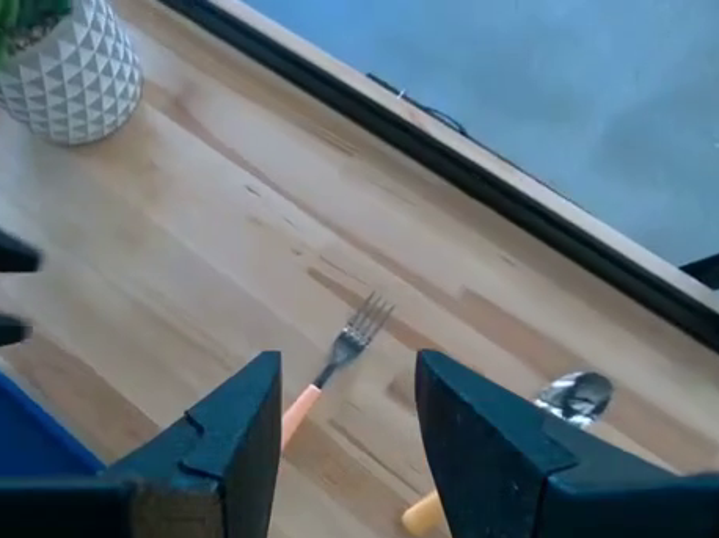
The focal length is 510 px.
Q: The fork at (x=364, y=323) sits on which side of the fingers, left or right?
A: Should be right.
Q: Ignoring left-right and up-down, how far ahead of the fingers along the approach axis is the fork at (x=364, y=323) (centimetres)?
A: 29.8 centimetres in the pointing direction.
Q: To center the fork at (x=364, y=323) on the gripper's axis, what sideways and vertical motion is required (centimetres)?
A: Shift 3.9 centimetres right and 12.8 centimetres down.
